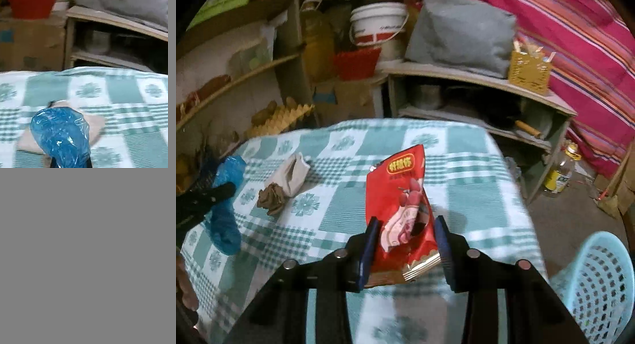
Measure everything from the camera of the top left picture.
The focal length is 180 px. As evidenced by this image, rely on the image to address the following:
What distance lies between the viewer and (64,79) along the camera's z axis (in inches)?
13.44

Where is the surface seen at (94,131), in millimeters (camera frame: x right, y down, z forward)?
(14, 61, 226)

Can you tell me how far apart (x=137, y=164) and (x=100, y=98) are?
0.476 feet

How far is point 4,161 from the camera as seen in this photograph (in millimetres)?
187

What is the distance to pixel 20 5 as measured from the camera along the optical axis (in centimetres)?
60.6

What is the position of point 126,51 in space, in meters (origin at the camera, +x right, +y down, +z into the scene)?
(0.229, -0.178, 0.938)

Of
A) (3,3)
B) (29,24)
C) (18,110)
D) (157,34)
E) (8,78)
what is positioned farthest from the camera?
(3,3)

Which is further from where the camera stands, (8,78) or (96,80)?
(96,80)

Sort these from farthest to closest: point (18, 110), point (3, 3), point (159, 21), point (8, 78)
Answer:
point (3, 3)
point (159, 21)
point (8, 78)
point (18, 110)

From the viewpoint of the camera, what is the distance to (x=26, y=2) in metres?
0.600

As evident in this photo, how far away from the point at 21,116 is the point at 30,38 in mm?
419

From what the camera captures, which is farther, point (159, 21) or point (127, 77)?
point (159, 21)

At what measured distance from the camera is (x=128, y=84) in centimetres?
38.0

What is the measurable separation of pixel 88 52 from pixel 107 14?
207 millimetres

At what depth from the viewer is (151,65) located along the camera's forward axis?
0.819 meters

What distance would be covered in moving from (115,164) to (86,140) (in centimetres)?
11.6

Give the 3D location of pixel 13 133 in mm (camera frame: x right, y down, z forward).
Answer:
(-99, 67, 227)

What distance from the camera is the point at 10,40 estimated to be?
61.2 centimetres

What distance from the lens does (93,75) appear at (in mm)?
371

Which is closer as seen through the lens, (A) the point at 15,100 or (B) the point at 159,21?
(A) the point at 15,100

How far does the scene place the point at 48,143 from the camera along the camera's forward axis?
0.119 m

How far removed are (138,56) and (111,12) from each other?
27.6 centimetres

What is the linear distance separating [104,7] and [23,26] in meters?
0.415
